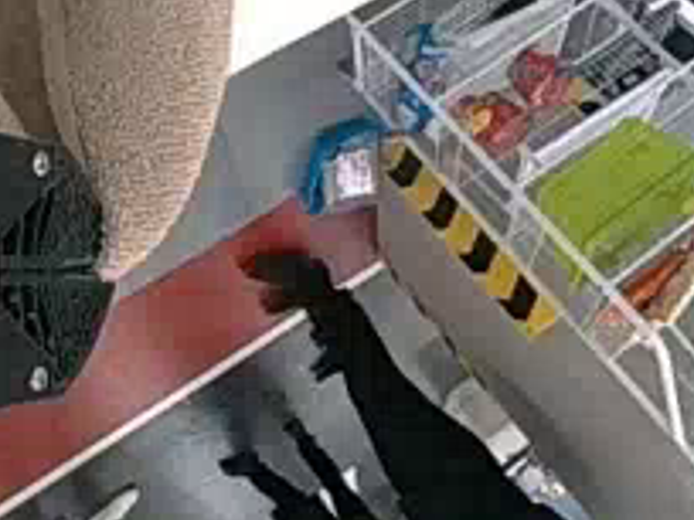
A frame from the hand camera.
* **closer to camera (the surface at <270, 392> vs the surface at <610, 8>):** surface at <610, 8>
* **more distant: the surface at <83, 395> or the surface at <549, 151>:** surface at <83, 395>
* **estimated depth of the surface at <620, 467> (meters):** 2.2
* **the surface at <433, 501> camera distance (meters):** 2.4
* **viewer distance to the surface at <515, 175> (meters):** 2.1
